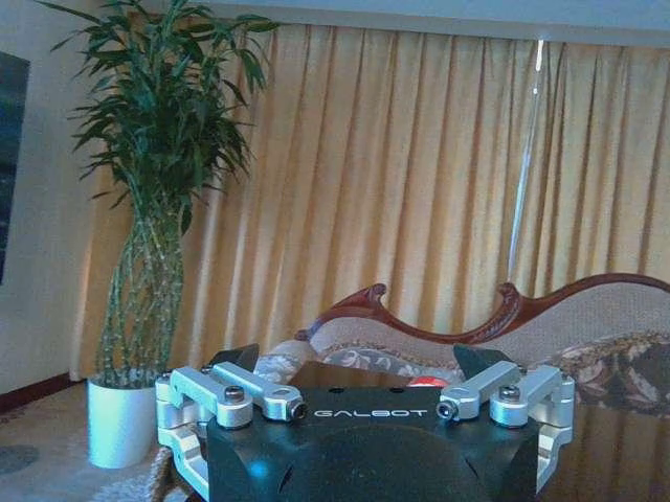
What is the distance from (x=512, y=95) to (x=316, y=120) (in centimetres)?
112.1

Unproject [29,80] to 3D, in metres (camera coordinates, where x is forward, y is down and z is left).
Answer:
(1.993, -0.864, 1.498)

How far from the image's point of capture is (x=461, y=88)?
7.698 feet

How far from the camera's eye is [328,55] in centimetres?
242.9

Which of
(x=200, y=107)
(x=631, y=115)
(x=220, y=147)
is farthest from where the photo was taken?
(x=631, y=115)

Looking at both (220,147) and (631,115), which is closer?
(220,147)

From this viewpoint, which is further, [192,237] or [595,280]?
[192,237]

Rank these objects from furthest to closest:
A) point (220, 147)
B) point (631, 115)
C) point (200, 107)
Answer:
point (631, 115)
point (220, 147)
point (200, 107)

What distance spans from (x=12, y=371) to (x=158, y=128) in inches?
59.85

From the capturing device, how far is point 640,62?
2280mm

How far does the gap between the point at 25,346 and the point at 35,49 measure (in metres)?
1.508

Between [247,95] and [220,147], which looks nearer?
[220,147]

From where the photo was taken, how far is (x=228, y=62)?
2474 millimetres

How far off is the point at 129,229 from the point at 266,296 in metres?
0.926

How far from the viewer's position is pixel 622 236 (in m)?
2.268

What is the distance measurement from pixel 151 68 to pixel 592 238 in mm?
2375

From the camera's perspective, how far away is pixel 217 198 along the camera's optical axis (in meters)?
2.472

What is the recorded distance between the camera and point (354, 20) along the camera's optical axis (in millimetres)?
2329

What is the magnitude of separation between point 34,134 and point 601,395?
9.070ft

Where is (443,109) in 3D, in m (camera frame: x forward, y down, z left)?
(2.348, -0.845, -0.608)

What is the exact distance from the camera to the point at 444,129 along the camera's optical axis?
2347 millimetres

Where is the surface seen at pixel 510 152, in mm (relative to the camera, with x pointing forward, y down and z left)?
(2300, -588, -972)

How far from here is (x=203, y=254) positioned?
246.0 centimetres
